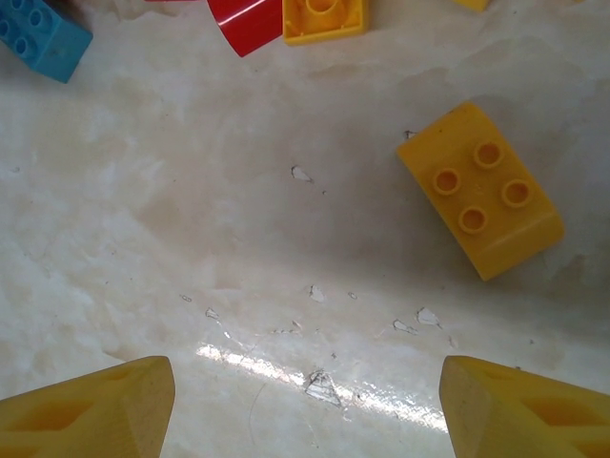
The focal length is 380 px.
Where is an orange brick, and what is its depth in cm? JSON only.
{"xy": [481, 191], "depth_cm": 12.9}
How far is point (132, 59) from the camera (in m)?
0.195
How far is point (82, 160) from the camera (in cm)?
20.7
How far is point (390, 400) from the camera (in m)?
0.160
